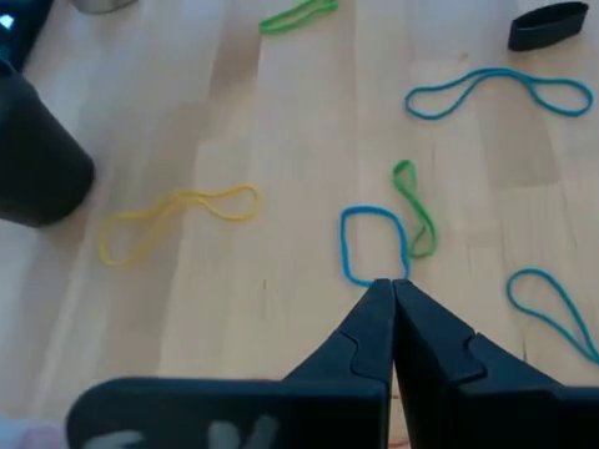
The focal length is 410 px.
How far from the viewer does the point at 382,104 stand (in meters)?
0.327

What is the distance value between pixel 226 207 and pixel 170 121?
0.392 ft

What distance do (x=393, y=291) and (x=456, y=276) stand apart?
177mm

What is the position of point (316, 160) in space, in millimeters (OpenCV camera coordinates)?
(14, -51, 323)

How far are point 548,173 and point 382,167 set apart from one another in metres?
0.116

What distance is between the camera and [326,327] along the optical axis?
0.264 m

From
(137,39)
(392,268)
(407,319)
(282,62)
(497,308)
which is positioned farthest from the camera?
(137,39)

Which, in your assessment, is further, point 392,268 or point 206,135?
point 206,135

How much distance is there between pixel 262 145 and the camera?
345 millimetres

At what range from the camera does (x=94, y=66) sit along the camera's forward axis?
460 mm

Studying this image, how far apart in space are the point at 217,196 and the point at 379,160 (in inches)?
5.26

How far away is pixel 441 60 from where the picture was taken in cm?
32.9

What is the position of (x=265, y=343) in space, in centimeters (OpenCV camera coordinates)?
(-2.2, 7.9, 27.2)

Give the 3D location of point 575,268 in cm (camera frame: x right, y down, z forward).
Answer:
(17.0, 2.7, 23.1)

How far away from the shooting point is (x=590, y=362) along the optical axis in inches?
8.22

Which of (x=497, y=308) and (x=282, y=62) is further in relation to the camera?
(x=282, y=62)

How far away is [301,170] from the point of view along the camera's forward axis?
323mm

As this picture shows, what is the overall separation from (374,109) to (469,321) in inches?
7.21

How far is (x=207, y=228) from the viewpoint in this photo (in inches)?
12.81

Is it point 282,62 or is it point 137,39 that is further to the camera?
point 137,39

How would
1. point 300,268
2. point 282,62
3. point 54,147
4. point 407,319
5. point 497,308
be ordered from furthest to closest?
point 282,62 → point 54,147 → point 300,268 → point 497,308 → point 407,319

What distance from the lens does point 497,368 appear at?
0.058 m
